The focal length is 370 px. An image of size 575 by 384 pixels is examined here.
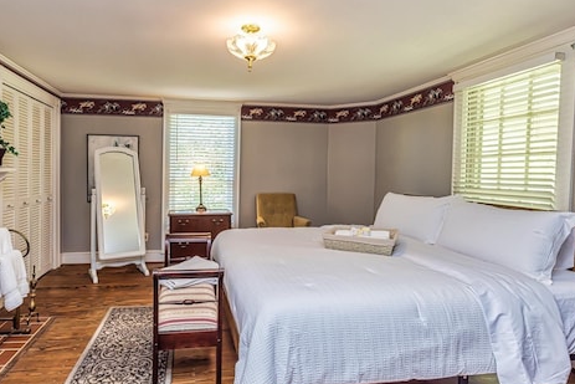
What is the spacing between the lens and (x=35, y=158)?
3.96 meters

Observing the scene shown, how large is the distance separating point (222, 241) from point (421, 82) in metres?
2.84

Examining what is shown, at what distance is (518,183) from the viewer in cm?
319

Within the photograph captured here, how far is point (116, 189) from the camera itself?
14.8 ft

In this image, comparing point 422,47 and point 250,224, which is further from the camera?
point 250,224

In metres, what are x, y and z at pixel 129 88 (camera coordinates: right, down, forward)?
(-1.97, -1.29, 4.35)

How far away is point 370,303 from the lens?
1857 mm

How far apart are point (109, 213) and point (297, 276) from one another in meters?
3.27

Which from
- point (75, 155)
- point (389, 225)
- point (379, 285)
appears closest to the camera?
point (379, 285)

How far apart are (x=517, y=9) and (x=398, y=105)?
2559mm

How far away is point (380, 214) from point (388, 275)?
1705 millimetres

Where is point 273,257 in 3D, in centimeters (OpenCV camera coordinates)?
(-10, 44, 250)

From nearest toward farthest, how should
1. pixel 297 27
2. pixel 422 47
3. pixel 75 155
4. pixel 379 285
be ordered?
pixel 379 285
pixel 297 27
pixel 422 47
pixel 75 155

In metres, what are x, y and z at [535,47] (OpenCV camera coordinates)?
(1.85, -1.09, 2.90)

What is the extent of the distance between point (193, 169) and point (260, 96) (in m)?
1.38

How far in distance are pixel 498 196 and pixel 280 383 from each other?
8.70ft

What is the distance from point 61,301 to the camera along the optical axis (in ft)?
11.5

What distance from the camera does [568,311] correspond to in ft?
7.12

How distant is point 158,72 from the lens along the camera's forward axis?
359 cm

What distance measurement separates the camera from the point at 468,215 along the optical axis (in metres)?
2.88

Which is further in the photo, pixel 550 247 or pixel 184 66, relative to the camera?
pixel 184 66

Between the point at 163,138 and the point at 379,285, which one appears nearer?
the point at 379,285

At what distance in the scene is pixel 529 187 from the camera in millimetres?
3091
